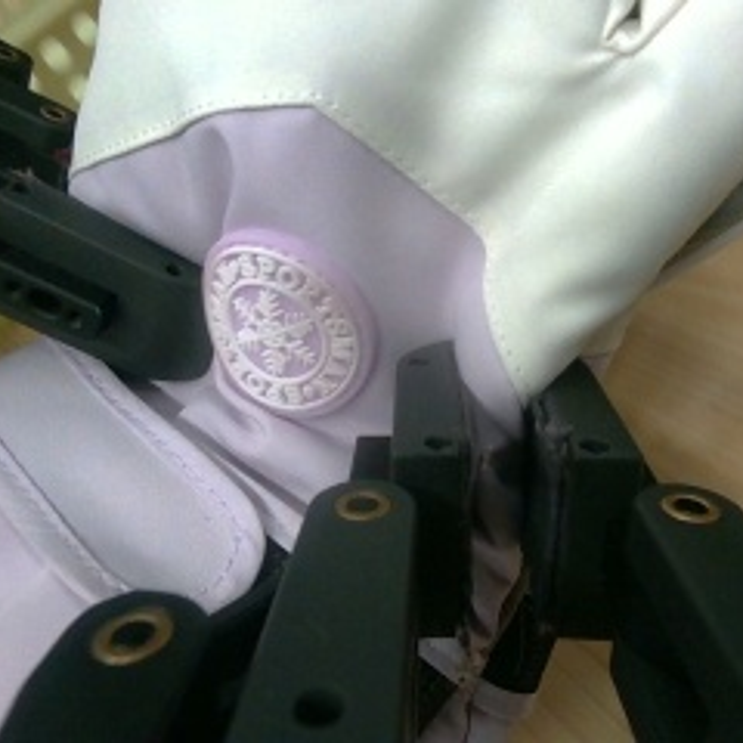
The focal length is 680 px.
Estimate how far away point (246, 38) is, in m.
0.08
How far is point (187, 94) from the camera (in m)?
0.09
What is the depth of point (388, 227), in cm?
8.8
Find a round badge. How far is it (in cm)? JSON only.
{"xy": [286, 317], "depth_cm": 9.4}
